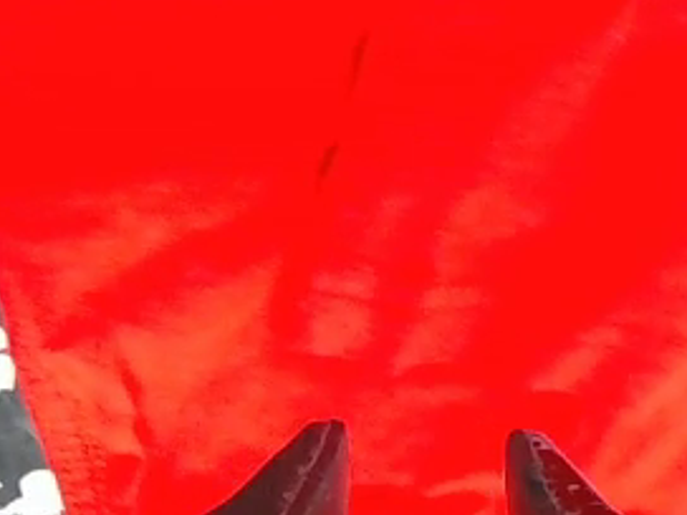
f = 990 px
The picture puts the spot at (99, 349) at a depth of 204 mm.
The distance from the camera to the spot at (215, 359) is 210 mm.
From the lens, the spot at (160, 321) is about 204 mm away.
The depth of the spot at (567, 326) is 222 mm.
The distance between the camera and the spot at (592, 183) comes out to 206 mm.
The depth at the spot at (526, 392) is 228 mm.
